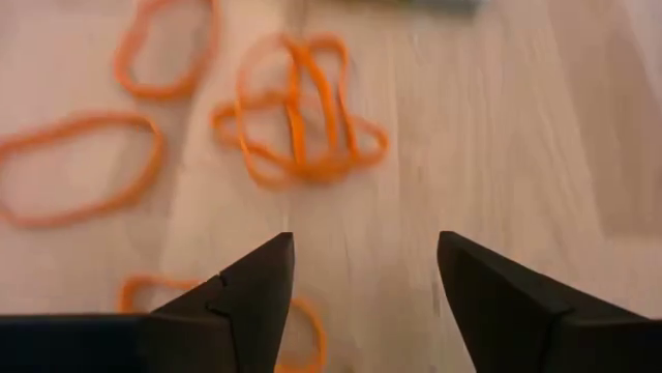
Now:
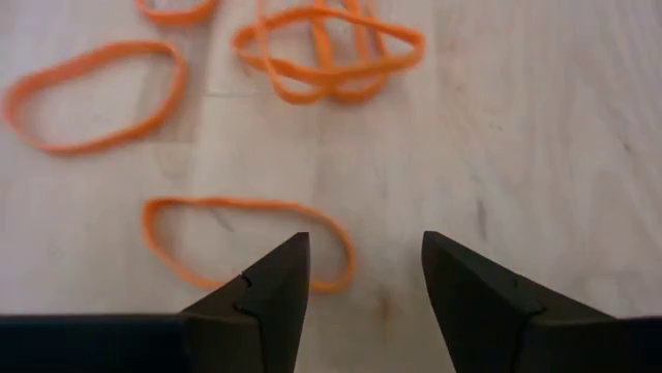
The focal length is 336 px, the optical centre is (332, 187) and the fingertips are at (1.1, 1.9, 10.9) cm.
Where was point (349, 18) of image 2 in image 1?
[323, 108]
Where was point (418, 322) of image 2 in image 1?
out of view
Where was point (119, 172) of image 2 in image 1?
[89, 247]
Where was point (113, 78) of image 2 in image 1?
[88, 149]
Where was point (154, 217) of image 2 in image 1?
[132, 298]
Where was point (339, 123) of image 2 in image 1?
[309, 203]
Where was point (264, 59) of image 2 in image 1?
[241, 141]
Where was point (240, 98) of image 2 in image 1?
[215, 176]
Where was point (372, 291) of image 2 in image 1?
[337, 362]
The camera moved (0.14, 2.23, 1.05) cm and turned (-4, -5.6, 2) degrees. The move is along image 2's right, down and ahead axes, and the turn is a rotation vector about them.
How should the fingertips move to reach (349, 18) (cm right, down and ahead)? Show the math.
Same point in image 1: (323, 108)
Lens distortion: small
Without the rotation = (323, 108) rotated by (4, 5.6, -2) degrees = (353, 82)
Disparity in y = 82 - 18 = 64 px
Pixels from centre = 82 - 187 = -105 px
Depth = (focal length * move down - pixels from centre * move ahead) / disparity = (336 * 2.23 - (-105) * 1.05) / 64 = (749.28 - (-110.25)) / 64 = 859.53 / 64 = 13.4 cm
Right of the camera = (x - centre x) * depth / focal length = (349 - 332) * 13.4 / 336 = 0.7 cm
Down from the camera = (y - centre y) * depth / focal length = (18 - 187) * 13.4 / 336 = -6.7 cm
From the fingertips = (right, down, depth) - fingertips = (0.7, -6.7, 13.4) - (1.1, 1.9, 10.9) = (-0.4, -8.6, 2.5) cm
Between the fingers? no
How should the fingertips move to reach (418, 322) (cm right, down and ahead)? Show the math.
Same point in image 1: out of view, so can't triangulate
Depth ~ 11.1 cm
Right of the camera = (x - centre x) * depth / focal length = (418 - 332) * 11.1 / 336 = 2.8 cm
Down from the camera = (y - centre y) * depth / focal length = (322 - 187) * 11.1 / 336 = 4.5 cm
From the fingertips = (right, down, depth) - fingertips = (2.8, 4.5, 11.1) - (1.1, 1.9, 10.9) = (1.7, 2.6, 0.2) cm
Between the fingers? no
